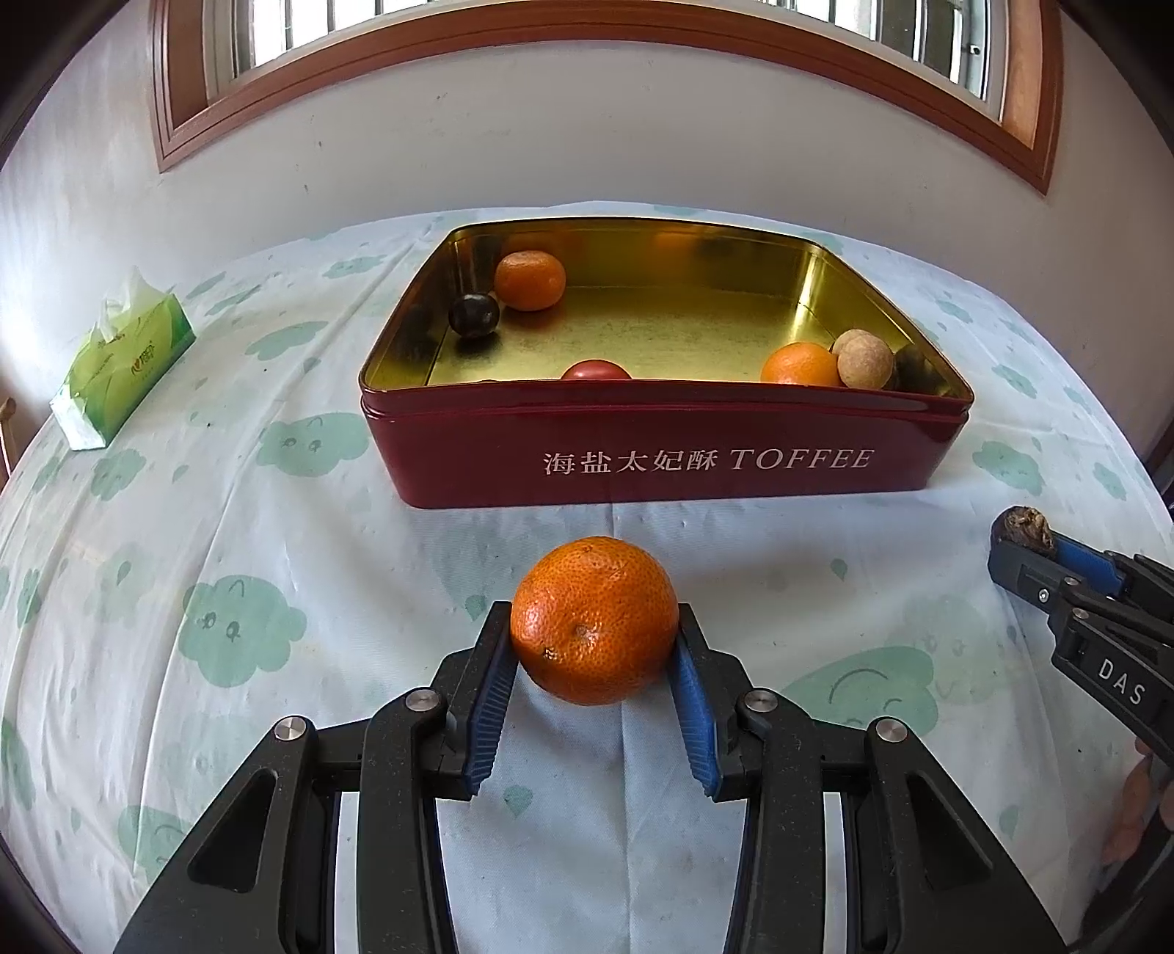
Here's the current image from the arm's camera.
- I'd like to know the width of the big orange mandarin at 593,617. Give it in inches.
- 1.5 inches
- Which would the camera see as farther away: the big orange mandarin at 593,617 or the dark round fruit at 475,316?
- the dark round fruit
